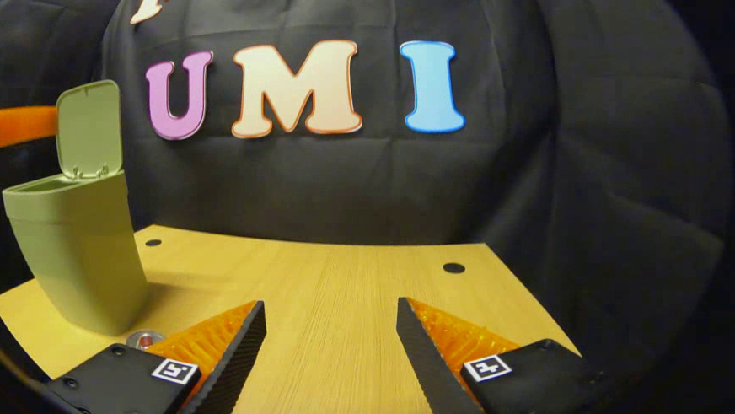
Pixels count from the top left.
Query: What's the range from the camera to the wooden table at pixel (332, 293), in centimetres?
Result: 53.1
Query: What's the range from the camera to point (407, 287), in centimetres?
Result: 56.4
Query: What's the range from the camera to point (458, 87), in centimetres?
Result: 66.2
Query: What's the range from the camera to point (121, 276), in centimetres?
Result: 31.1
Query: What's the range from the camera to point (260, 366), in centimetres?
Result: 31.8
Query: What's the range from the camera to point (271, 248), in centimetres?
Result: 70.5
